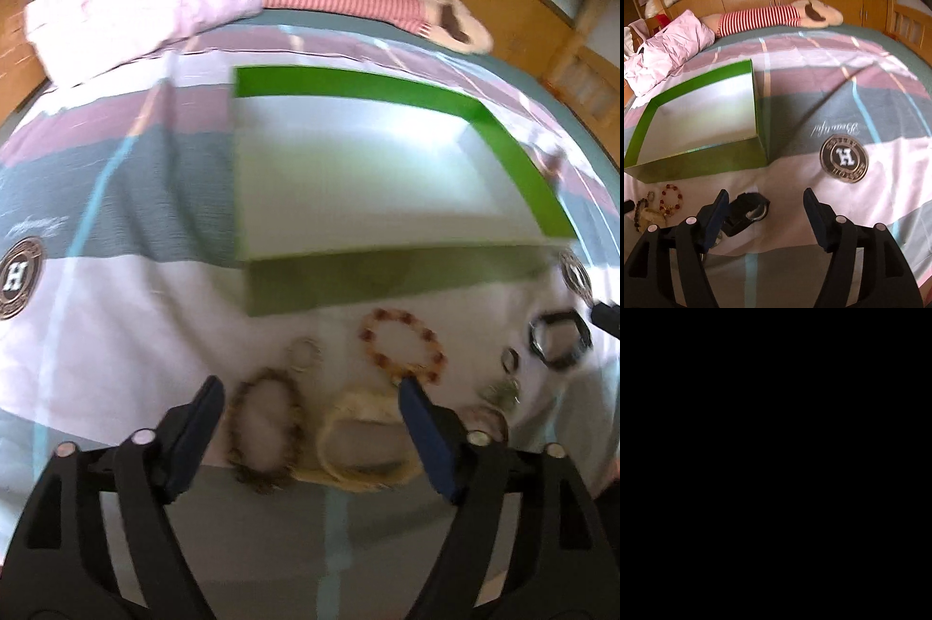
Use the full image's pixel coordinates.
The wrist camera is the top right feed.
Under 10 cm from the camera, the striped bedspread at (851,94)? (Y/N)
N

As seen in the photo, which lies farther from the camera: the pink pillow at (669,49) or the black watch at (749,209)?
the pink pillow

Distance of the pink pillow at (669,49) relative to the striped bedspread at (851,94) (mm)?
777 mm

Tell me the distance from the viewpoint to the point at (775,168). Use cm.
20.3 cm

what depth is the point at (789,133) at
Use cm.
23.1 cm

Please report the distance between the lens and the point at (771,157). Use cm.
21.3 cm

